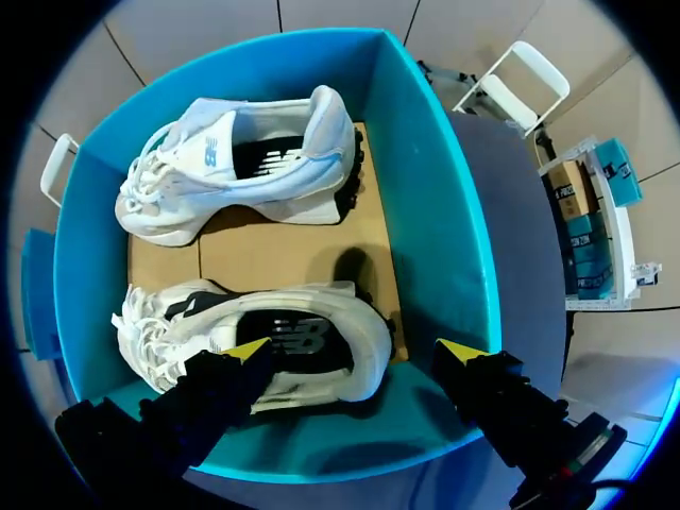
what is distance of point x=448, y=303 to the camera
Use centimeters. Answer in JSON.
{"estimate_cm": 12.7}

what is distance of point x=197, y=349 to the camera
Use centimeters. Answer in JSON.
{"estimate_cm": 10.9}

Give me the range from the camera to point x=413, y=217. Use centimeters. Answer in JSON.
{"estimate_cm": 16.0}

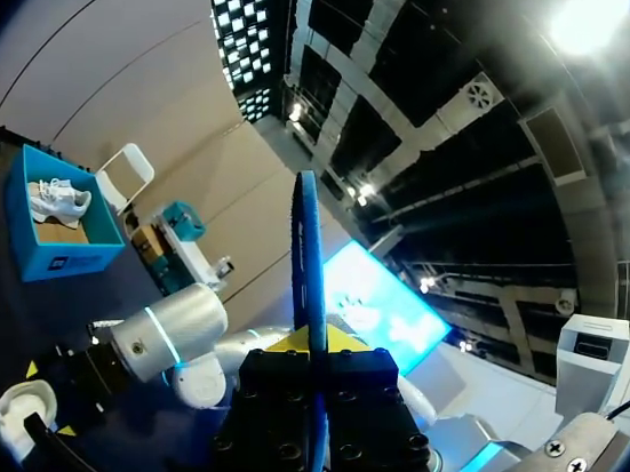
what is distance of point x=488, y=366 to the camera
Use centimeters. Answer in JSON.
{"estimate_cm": 187.2}

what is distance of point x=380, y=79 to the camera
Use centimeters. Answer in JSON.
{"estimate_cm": 410.9}

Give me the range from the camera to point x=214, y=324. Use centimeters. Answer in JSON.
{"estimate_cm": 33.6}

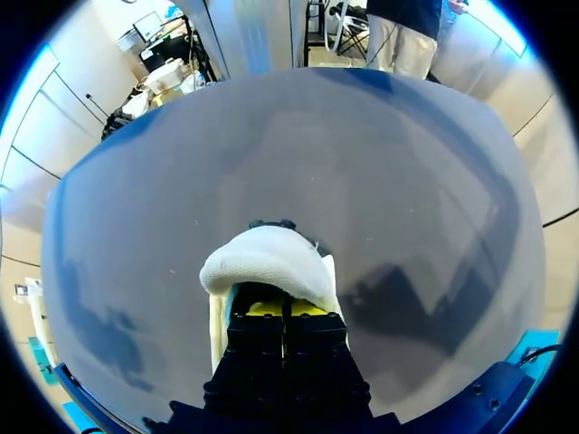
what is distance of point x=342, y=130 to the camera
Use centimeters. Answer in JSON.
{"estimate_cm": 21.2}

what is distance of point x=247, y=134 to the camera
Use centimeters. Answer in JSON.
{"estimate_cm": 21.6}

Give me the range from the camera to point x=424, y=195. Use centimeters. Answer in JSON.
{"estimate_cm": 18.6}

